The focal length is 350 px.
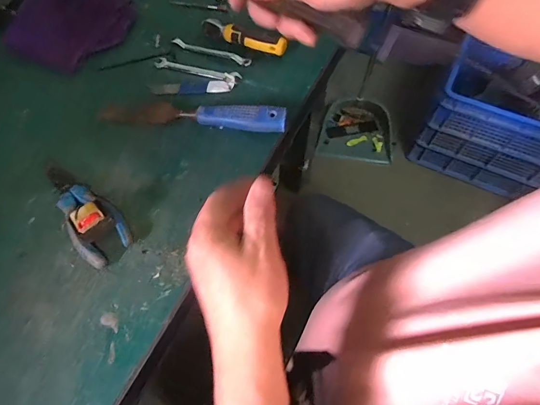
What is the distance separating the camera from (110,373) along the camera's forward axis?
0.30m

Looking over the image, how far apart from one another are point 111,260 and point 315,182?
1.02 m

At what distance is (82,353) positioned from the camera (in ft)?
1.01

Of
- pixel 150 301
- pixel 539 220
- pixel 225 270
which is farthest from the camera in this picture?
pixel 150 301

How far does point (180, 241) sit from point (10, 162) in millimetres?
228

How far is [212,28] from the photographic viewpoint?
1.584 feet

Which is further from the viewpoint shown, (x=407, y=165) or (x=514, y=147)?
(x=407, y=165)

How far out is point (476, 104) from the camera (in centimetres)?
107.2

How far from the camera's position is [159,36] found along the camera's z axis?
49.8cm

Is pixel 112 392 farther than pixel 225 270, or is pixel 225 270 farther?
pixel 112 392

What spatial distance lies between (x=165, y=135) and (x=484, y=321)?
35.3 centimetres

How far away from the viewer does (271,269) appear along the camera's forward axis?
8.97 inches

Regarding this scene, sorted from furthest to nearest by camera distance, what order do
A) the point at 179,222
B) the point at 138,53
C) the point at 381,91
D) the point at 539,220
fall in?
the point at 381,91
the point at 138,53
the point at 179,222
the point at 539,220

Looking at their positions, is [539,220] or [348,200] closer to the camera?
[539,220]

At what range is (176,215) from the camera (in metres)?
0.37

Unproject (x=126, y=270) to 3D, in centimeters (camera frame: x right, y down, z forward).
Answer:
(-14.4, 6.8, 34.5)

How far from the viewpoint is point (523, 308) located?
217 millimetres

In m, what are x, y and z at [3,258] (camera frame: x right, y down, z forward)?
(-0.275, 0.058, 0.348)

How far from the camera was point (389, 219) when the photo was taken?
1233 mm

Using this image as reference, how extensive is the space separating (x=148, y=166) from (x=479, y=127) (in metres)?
1.08

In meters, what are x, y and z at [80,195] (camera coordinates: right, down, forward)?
(-0.203, -0.007, 0.366)

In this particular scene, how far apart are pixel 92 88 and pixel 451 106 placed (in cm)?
102.6

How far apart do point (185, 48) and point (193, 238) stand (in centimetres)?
34.8
